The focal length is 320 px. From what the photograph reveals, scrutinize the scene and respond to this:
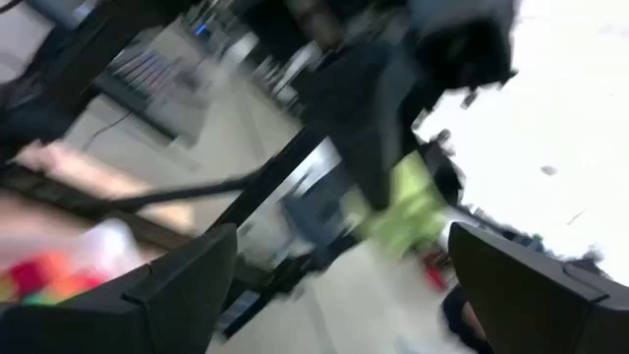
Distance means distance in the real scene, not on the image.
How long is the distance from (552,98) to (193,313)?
151.67 inches

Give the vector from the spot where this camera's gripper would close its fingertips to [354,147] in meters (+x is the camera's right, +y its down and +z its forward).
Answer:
(0.007, -0.034, 0.038)

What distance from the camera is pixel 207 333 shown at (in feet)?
0.28

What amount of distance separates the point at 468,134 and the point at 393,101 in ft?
11.72

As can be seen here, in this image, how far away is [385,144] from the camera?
0.14 meters

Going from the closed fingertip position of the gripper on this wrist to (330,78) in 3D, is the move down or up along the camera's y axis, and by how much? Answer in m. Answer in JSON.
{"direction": "up", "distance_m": 0.068}

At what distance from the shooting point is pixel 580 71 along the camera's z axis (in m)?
2.95

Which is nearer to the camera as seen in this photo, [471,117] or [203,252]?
[203,252]

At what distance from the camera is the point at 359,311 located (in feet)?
10.07

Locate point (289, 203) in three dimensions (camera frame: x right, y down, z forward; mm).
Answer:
(-213, 177, 2450)

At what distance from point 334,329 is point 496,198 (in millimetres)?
2089

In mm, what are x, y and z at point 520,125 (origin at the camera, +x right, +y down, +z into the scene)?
(2037, -547, 3164)

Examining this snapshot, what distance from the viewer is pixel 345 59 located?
0.15 m

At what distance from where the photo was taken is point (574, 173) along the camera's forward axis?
299.1 cm

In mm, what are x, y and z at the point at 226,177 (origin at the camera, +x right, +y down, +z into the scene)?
(-916, -25, 3216)

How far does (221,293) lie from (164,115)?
974 mm

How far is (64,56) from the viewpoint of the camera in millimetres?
387

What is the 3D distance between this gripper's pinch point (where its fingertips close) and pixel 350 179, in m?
0.04

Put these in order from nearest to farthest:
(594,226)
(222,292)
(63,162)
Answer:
(222,292)
(63,162)
(594,226)

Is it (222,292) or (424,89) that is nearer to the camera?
(222,292)

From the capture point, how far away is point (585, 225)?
9.614 ft

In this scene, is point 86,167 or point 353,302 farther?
point 353,302

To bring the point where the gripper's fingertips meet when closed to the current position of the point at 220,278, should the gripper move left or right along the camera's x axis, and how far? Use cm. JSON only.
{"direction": "left", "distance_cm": 3.8}

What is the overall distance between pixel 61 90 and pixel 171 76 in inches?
35.93

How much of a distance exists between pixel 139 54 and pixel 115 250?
88.2 cm

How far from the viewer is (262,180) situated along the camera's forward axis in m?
0.61

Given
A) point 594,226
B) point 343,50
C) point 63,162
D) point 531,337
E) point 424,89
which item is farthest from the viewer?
point 594,226
